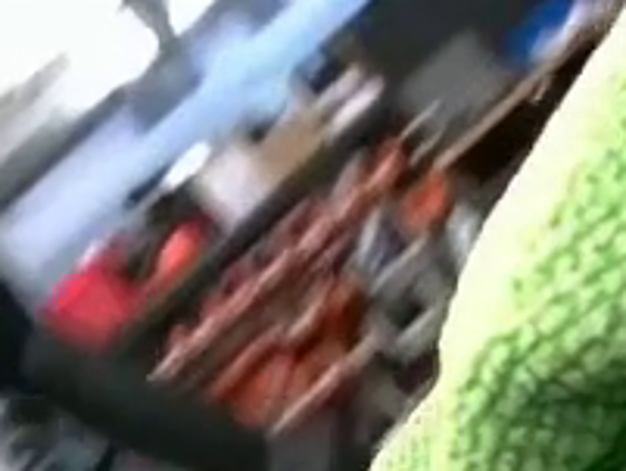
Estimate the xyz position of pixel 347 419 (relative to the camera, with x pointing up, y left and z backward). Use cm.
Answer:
(-40.1, -7.9, -218.5)

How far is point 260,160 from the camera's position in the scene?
2.279 m

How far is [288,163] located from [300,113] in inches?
5.78

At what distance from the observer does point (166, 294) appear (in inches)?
87.58

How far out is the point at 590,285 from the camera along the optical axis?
7.7 cm

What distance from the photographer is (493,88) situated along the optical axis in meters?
4.105

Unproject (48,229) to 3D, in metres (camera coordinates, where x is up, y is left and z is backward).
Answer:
(0.015, 1.109, -4.497)

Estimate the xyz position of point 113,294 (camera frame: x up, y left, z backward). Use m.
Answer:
(-0.135, 0.428, -2.288)

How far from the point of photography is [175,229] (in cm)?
233.1

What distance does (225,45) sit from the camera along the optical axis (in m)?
4.379

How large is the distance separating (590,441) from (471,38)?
13.750 ft

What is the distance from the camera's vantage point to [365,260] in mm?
2131

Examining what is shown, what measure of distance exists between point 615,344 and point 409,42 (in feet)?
13.804

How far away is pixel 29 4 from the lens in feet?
13.852

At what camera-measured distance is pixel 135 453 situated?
55.7 centimetres

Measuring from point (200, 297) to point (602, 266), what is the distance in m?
2.182

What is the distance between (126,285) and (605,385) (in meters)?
2.268
